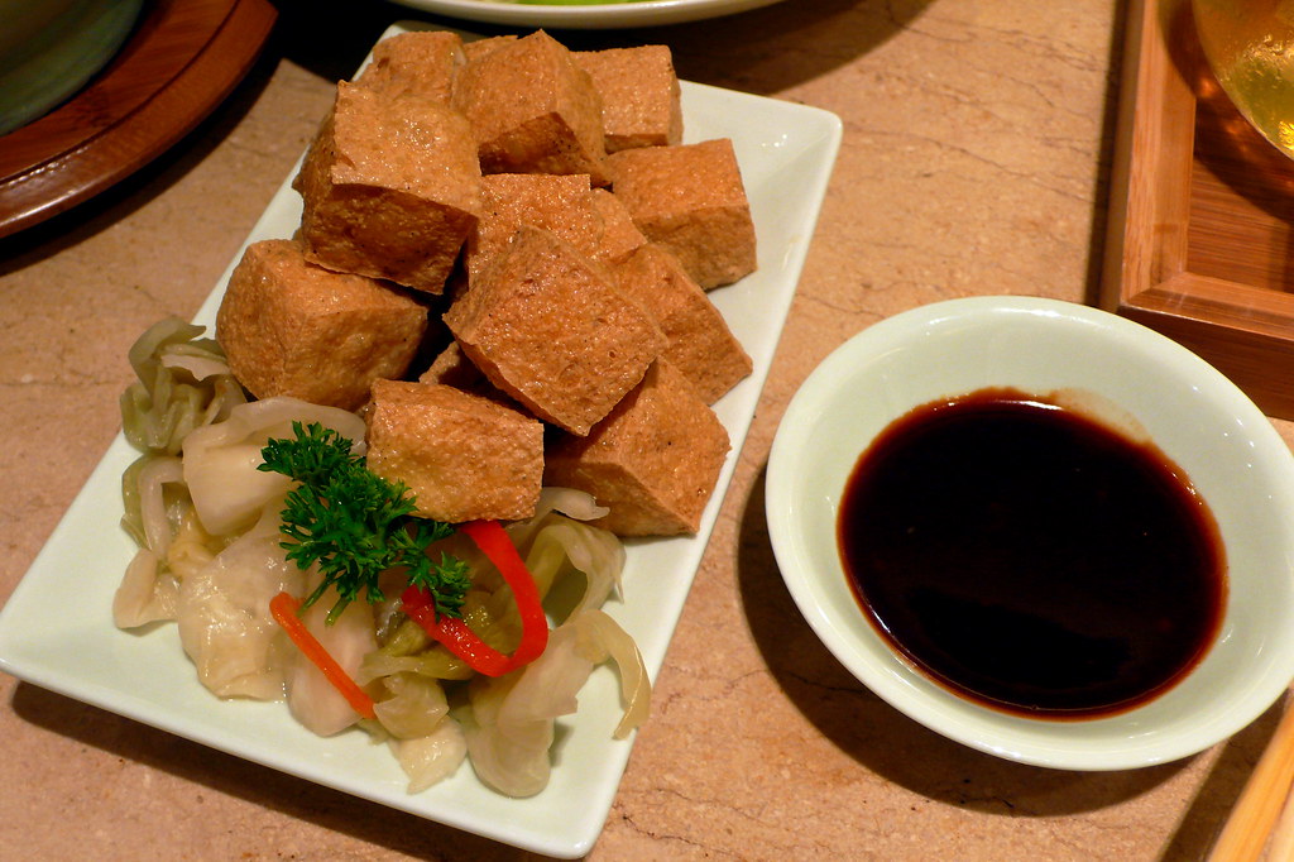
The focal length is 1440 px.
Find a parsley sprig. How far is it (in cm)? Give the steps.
Position in the image: (356, 523)
Edge pixels: (268, 443), (460, 616)
Apparent size = sqrt((460 - 268)^2 + (616 - 443)^2) = 258 px
True size ≈ 5.1 cm
Distance from the camera = focal length * true size / apparent size = 1440 * 5.1 / 258 = 28.5 cm
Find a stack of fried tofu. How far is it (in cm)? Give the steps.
Position in the image: (507, 279)
Edge pixels: (314, 144), (729, 443)
Apparent size = sqrt((729 - 314)^2 + (443 - 144)^2) = 511 px
True size ≈ 11.0 cm
Distance from the camera = focal length * true size / apparent size = 1440 * 11.0 / 511 = 31.0 cm
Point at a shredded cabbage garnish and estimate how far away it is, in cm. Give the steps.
Position in the image: (373, 645)
Edge pixels: (124, 427), (617, 738)
Apparent size = sqrt((617 - 124)^2 + (738 - 427)^2) = 583 px
True size ≈ 12.0 cm
Distance from the camera = focal length * true size / apparent size = 1440 * 12.0 / 583 = 29.6 cm
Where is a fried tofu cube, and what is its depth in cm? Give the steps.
Position in the image: (552, 331)
Edge pixels: (480, 277), (631, 388)
Apparent size = sqrt((631 - 480)^2 + (388 - 277)^2) = 187 px
True size ≈ 3.8 cm
Distance from the camera = focal length * true size / apparent size = 1440 * 3.8 / 187 = 29.3 cm
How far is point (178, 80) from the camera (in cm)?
38.0
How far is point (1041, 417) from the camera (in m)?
0.321
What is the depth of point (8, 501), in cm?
35.0
